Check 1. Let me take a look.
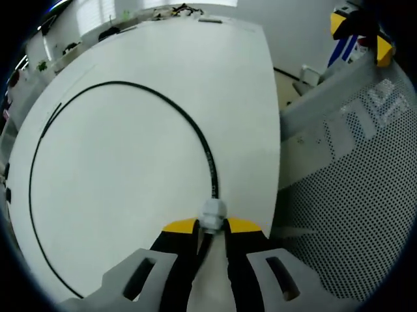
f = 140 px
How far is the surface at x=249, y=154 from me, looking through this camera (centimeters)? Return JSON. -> {"result_cm": 15.7}
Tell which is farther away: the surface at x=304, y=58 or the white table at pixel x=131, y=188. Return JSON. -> {"result": "surface at x=304, y=58"}
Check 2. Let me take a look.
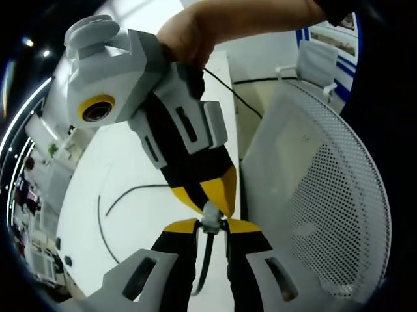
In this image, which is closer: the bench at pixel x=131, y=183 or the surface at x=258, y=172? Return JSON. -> {"result": "surface at x=258, y=172"}
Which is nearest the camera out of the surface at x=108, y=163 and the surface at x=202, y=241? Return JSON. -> {"result": "surface at x=202, y=241"}
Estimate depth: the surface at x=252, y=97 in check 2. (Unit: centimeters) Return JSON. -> {"result_cm": 189.1}
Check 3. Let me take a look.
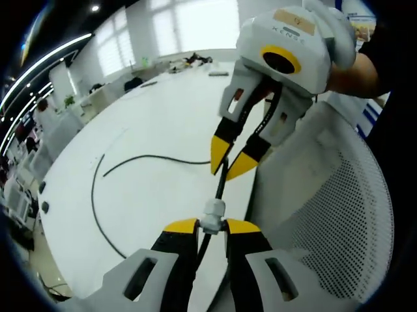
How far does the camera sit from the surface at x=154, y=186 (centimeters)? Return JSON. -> {"result_cm": 33.4}
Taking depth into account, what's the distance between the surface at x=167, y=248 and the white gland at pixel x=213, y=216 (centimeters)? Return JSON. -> {"result_cm": 5.8}
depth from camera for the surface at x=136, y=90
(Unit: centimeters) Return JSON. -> {"result_cm": 103.0}
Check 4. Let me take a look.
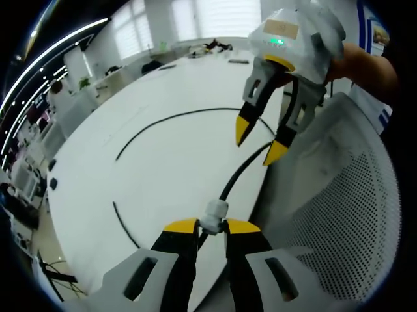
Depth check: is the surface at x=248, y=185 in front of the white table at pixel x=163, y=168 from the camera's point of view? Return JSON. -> {"result": true}
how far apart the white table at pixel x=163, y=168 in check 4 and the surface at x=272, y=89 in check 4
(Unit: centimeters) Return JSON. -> {"result_cm": 30.2}
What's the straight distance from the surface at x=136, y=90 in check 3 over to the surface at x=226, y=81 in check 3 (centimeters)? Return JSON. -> {"result_cm": 81.6}
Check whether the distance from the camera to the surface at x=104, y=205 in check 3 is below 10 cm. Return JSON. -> {"result": false}
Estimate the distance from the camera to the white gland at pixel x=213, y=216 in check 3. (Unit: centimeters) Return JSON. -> {"result_cm": 11.3}
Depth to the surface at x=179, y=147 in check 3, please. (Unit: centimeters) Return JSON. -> {"result_cm": 42.6}
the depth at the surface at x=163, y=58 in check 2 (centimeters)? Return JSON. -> {"result_cm": 7.3}
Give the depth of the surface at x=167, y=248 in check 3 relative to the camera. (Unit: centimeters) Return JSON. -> {"result_cm": 6.1}
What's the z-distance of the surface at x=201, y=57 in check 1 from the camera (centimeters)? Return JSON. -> {"result_cm": 26.4}
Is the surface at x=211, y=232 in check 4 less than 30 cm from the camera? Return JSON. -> {"result": true}
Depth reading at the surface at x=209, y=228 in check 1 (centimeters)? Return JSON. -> {"result_cm": 11.0}
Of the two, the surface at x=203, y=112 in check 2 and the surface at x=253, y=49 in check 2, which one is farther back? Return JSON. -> {"result": "surface at x=253, y=49 in check 2"}
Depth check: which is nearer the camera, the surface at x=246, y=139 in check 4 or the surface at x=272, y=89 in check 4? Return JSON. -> {"result": "surface at x=272, y=89 in check 4"}
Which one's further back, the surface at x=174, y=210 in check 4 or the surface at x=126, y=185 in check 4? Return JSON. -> {"result": "surface at x=126, y=185 in check 4"}
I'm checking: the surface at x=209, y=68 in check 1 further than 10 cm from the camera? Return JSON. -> {"result": true}
